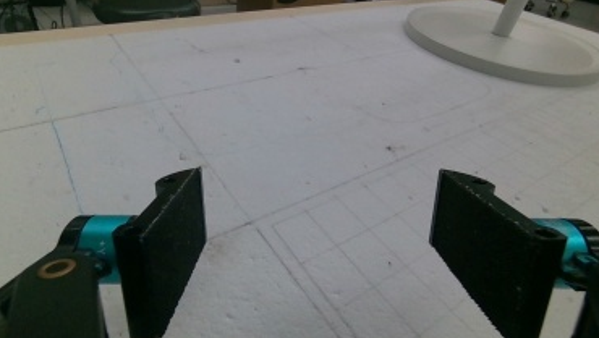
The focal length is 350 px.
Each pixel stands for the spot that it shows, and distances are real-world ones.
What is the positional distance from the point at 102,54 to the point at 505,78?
0.358 metres

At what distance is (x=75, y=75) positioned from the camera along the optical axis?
9.80 inches

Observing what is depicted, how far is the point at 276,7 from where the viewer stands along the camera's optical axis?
5.299 ft

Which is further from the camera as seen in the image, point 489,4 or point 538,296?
point 489,4

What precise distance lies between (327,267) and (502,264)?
0.264ft

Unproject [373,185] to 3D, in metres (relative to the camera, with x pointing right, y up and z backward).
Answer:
(0.040, -0.009, -0.194)

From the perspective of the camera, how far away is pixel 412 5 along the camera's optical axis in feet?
1.711

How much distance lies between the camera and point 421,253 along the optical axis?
161 millimetres

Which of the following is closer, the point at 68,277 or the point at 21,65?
the point at 68,277

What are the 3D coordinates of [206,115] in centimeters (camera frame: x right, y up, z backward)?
(-6.1, 3.5, -22.8)

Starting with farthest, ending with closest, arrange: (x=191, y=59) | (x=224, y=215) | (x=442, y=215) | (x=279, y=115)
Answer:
(x=191, y=59)
(x=279, y=115)
(x=224, y=215)
(x=442, y=215)

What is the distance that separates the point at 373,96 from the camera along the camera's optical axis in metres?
0.276

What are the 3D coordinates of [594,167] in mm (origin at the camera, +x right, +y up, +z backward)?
(192, 1, -235)

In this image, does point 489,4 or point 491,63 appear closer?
point 491,63

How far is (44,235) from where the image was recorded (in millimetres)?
142

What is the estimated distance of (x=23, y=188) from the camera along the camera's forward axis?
16.0cm

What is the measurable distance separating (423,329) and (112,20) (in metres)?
1.115

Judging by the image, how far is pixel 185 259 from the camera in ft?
0.277

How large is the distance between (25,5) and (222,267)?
1597 millimetres

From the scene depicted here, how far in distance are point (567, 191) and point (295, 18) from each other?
317 millimetres

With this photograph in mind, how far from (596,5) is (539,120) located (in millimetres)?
3545

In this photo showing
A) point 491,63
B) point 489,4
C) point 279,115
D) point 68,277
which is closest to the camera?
point 68,277

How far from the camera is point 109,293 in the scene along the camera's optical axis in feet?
0.360
